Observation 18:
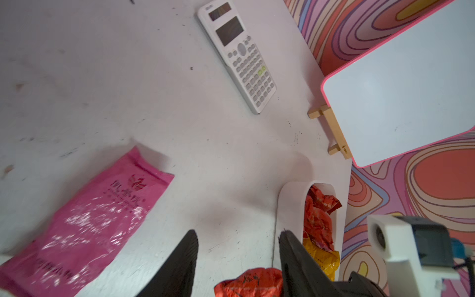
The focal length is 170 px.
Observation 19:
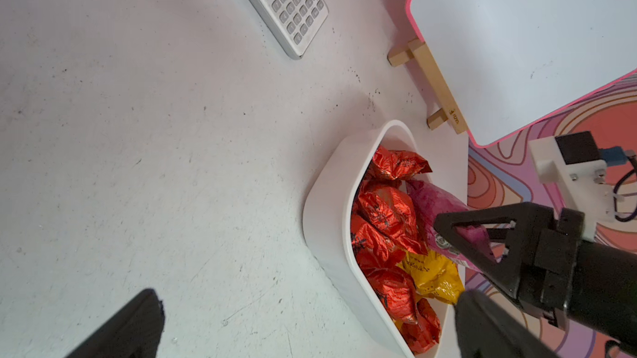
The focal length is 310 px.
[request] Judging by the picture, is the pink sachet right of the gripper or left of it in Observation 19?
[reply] right
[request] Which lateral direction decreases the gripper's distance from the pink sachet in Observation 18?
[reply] left
